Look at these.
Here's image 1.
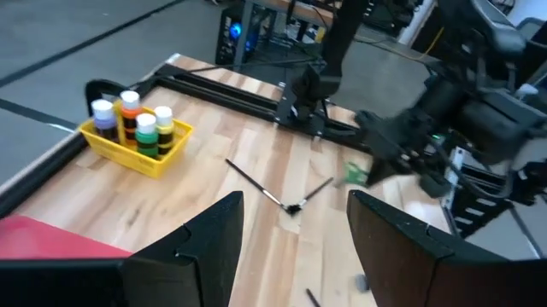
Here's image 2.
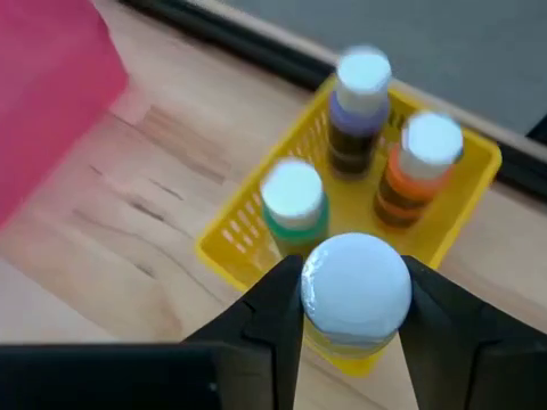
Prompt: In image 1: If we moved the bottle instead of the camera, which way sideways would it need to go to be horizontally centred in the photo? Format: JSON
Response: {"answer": "right"}

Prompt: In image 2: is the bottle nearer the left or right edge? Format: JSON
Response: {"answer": "right"}

